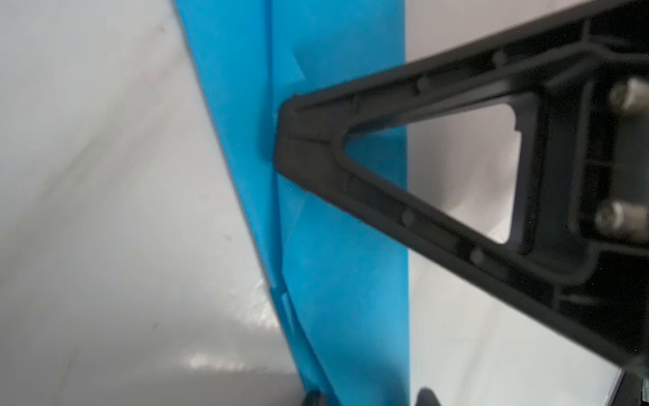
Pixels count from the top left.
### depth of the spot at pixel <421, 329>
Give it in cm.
12.4 cm

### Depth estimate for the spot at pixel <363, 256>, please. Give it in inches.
4.2 in

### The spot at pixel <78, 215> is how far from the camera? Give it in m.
0.068 m

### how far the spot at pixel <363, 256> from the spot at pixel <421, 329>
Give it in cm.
3.9 cm

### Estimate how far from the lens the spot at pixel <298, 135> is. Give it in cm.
8.1 cm

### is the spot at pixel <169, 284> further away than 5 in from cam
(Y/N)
N

